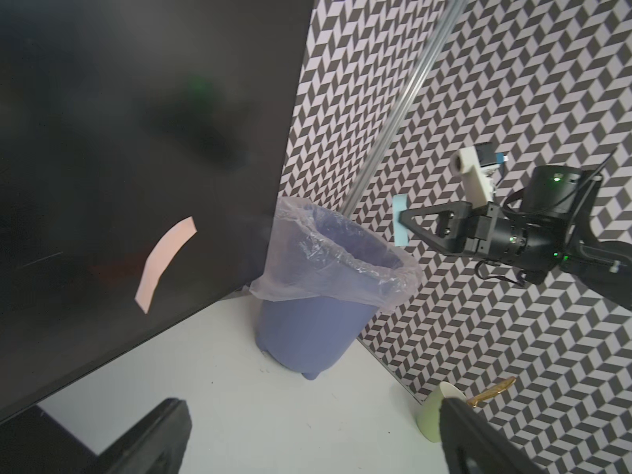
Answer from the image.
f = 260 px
**Question:** Looking at this frame, should the TCP go left to align with the blue note at x=399, y=207? Return a boolean.
**Answer:** False

**Question:** what sideways move puts the gripper in line with the liner at x=327, y=254? [mm] Use a full sentence.
**Answer:** The sideways correction needed to align the end effector with the liner at x=327, y=254 is 53 mm right.

**Question:** how far ahead of the gripper tips is the blue note at x=399, y=207 along its axis
[mm] Use a full sentence.
**Answer:** In the gripper's forward direction, the gap from the tips to the blue note at x=399, y=207 measures 289 mm.

**Question:** How far must you still advance to be level with the liner at x=327, y=254? [mm] Use a full sentence.
**Answer:** The forward offset of the liner at x=327, y=254 from the gripper's fingertips along the tool axis is 293 mm.

